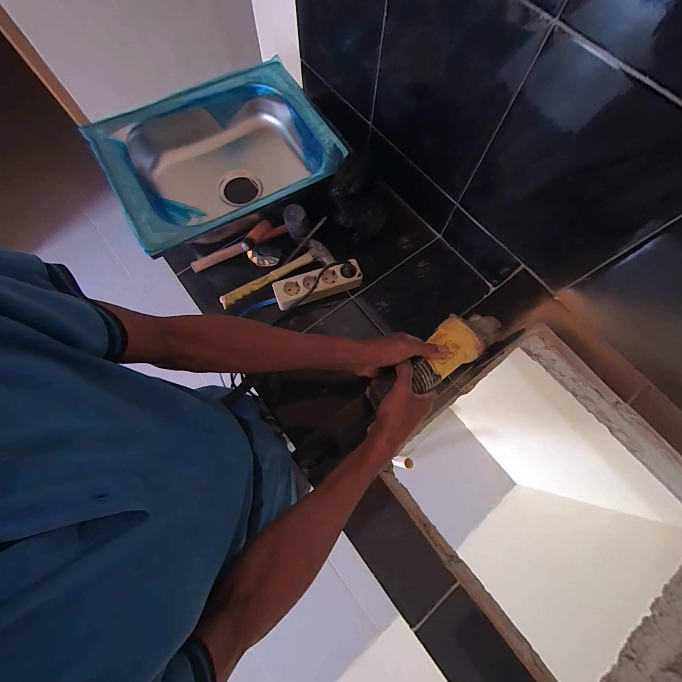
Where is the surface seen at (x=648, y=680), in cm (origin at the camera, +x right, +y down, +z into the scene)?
(45.4, 50.2, 43.5)

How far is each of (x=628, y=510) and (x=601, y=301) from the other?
763mm

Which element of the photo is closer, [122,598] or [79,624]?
[79,624]

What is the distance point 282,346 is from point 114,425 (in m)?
0.209

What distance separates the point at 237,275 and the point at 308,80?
654 millimetres

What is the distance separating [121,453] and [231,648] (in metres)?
0.203

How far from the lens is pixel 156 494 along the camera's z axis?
231mm

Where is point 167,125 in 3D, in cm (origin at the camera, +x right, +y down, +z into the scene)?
(-44.3, -55.2, 75.4)

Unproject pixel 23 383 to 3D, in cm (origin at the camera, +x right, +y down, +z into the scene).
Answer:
(-19.9, 2.7, 18.5)

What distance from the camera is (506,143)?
1.680ft

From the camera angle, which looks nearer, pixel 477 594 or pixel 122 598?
pixel 122 598

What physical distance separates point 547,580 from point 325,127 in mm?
1437

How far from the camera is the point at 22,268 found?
23.4cm

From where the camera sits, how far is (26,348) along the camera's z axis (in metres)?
0.197

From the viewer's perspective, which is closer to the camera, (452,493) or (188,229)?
(188,229)

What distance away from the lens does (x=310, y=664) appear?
869 millimetres

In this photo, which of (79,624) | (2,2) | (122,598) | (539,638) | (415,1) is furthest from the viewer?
(2,2)

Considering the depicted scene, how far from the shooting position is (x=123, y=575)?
0.606ft

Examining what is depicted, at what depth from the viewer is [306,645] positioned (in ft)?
2.961

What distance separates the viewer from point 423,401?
432 mm

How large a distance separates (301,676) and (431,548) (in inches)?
31.69

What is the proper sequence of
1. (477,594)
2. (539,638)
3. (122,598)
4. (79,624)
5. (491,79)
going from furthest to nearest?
(539,638), (491,79), (477,594), (122,598), (79,624)

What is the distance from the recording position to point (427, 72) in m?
0.677
